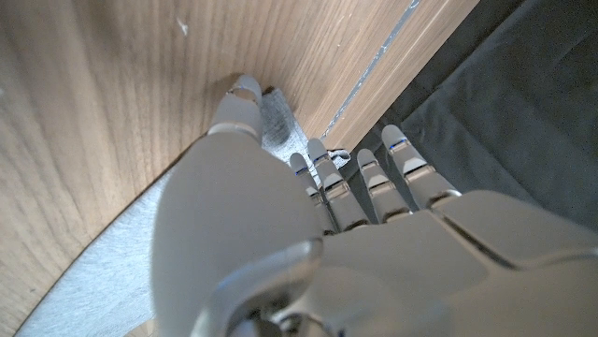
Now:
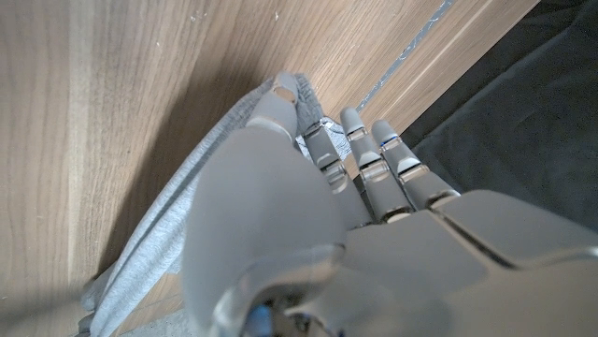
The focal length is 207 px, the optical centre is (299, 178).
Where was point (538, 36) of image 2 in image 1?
out of view
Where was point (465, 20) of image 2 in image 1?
out of view
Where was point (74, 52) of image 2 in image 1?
out of view
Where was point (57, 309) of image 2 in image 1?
out of view
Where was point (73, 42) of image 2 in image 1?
out of view
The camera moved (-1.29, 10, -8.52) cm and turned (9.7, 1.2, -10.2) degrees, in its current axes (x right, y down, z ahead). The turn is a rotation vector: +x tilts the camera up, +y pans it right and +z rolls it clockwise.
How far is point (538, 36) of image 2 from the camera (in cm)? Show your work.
Match in image 1: out of view, so can't triangulate
Depth by eye ≈ 39.5 cm
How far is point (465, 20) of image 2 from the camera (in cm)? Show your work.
Match in image 1: out of view, so can't triangulate
Depth by eye ≈ 32.9 cm
